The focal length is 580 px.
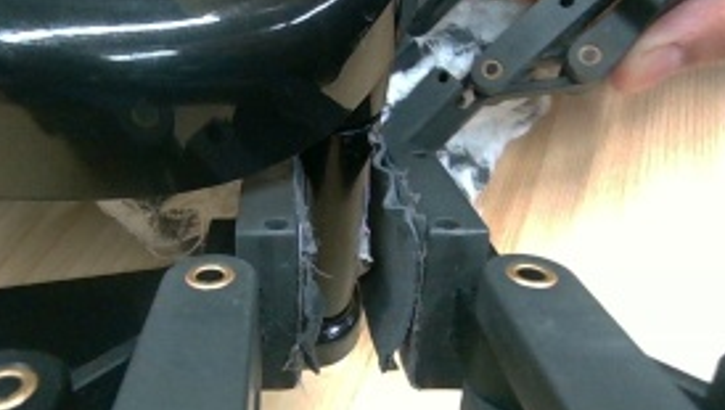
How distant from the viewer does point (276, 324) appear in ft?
0.271

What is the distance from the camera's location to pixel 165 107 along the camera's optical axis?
6.9 centimetres

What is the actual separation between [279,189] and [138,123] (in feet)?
0.081

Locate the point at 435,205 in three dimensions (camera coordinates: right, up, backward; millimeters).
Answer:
(10, 0, -86)

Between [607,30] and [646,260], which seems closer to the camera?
[607,30]

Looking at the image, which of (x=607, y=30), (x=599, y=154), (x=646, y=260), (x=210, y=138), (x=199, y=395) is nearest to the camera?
(x=199, y=395)

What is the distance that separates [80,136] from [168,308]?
24mm

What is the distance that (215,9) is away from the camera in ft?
0.229

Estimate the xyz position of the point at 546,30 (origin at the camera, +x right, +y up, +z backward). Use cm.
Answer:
(4.4, 4.2, -14.5)

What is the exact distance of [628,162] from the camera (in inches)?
8.49

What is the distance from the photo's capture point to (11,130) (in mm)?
64

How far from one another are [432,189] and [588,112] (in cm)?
16.2

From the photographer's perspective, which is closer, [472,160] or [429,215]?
[429,215]

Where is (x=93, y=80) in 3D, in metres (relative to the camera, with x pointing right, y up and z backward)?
(-0.032, 0.015, -0.064)

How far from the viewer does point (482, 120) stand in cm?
17.3

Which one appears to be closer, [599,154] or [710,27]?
[710,27]

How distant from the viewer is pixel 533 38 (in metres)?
0.146

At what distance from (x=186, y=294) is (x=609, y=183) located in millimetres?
176

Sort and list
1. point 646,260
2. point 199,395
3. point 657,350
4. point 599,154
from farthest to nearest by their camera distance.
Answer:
point 599,154 > point 646,260 > point 657,350 > point 199,395

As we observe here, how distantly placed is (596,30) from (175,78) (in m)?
0.112

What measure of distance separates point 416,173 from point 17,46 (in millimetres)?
61

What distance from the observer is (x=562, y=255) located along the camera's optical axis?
18.5 centimetres

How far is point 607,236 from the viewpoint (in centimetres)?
19.2
